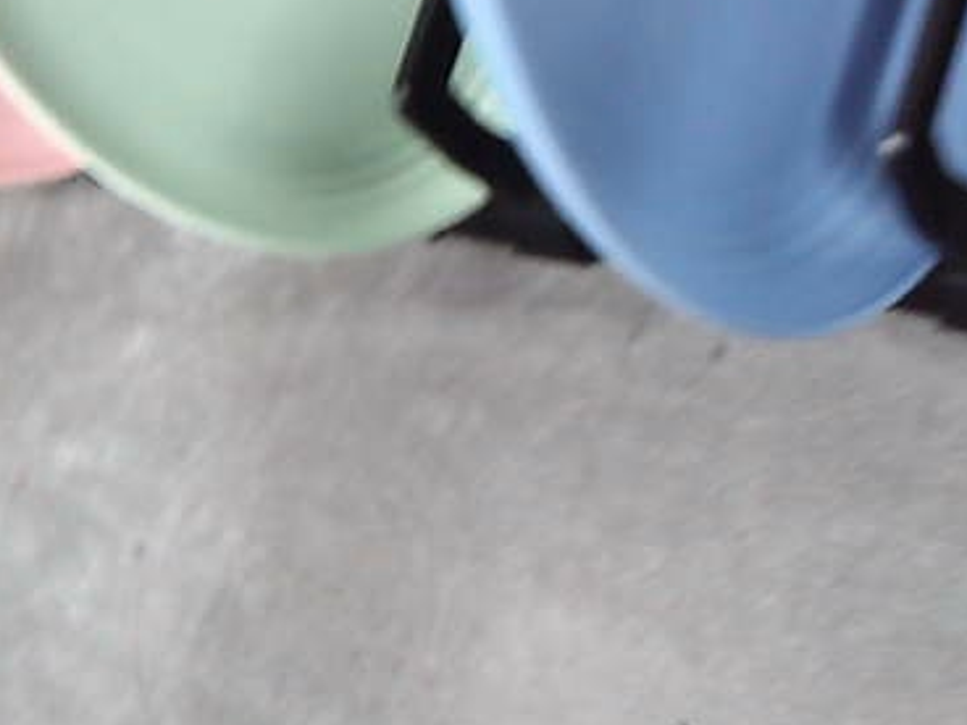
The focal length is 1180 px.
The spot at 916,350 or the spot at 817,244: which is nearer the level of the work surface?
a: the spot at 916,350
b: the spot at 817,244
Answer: a
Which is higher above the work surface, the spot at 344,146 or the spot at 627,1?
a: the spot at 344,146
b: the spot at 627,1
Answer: b
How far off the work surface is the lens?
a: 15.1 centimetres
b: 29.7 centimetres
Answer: b
